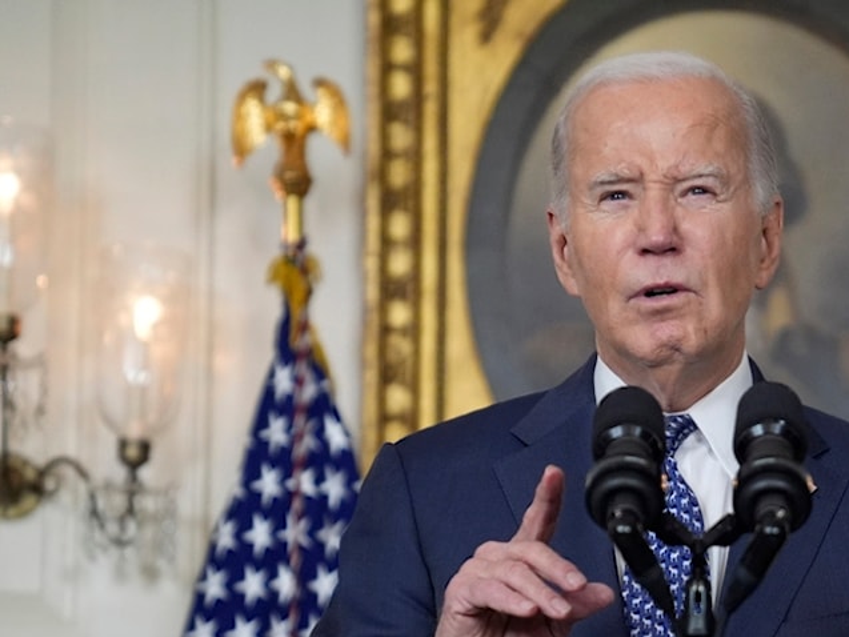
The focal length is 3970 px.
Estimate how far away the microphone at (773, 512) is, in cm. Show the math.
Edges: (753, 385), (737, 609)
Physical size across the line of sight ≈ 18.6 cm
Size in pixels = √((753 − 737)² + (609 − 385)²) = 225 px
Depth = focal length × physical size ÷ size in pixels = 3970 × 18.6 ÷ 225 = 328.2 cm
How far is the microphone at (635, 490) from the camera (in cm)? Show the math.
Edges: (646, 391), (659, 609)
Physical size across the line of sight ≈ 17.8 cm
Size in pixels = √((659 − 646)² + (609 − 391)²) = 218 px
Depth = focal length × physical size ÷ size in pixels = 3970 × 17.8 ÷ 218 = 324.2 cm
